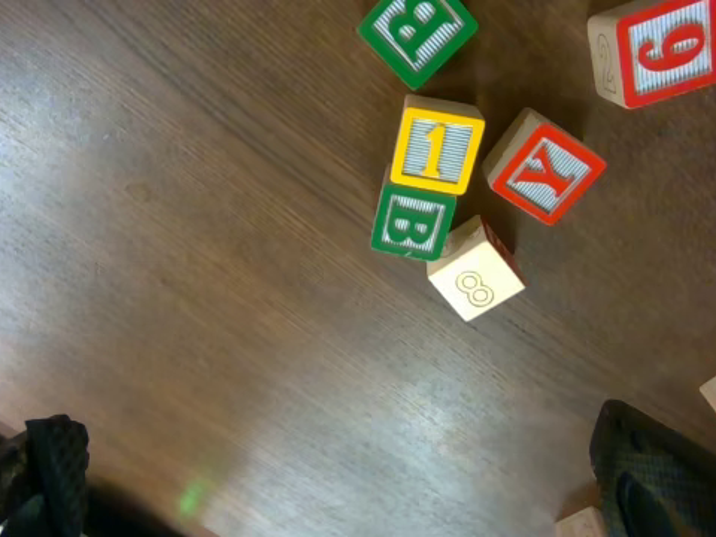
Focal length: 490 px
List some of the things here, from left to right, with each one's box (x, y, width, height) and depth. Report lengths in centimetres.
1. wooden number block: [358, 0, 119, 90]; 16.7 cm
2. green letter block: [371, 183, 85, 78]; 20.0 cm
3. wooden number block: [391, 95, 94, 100]; 18.2 cm
4. wooden number block: [427, 216, 98, 105]; 20.6 cm
5. wooden number block: [482, 109, 124, 116]; 17.9 cm

